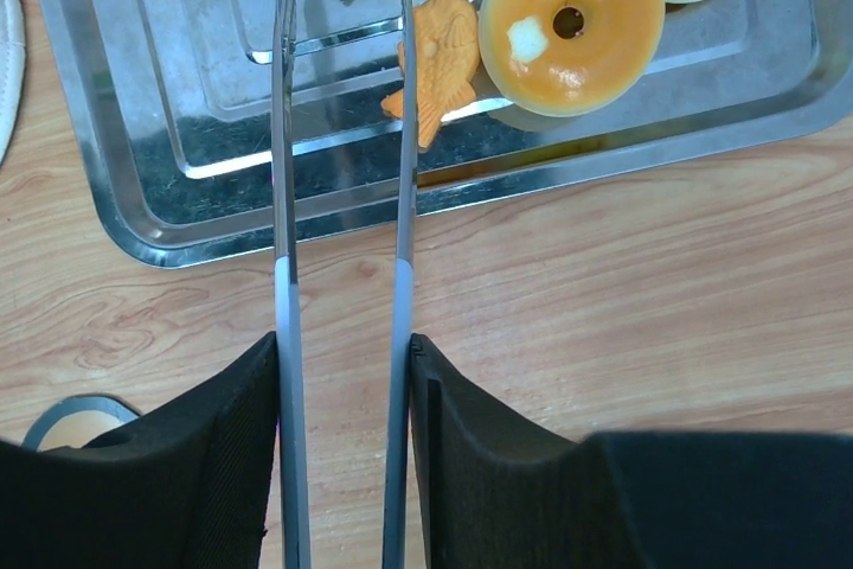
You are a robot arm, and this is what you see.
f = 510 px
Working left-to-right across the frame, which of the orange doughnut at (569, 36) and the orange fish-shaped pastry at (438, 72) gets handled last, the orange doughnut at (569, 36) or the orange fish-shaped pastry at (438, 72)? Return JSON. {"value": "the orange doughnut"}
If the orange doughnut at (569, 36) were pushed a little toward the right edge of the frame, would it get farther from the centre? Return JSON. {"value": "yes"}
Would a gripper starting at the right edge of the image have less or more risk of hitting the metal tray at (97, 154) than one at the left edge? Return JSON. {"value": "less"}
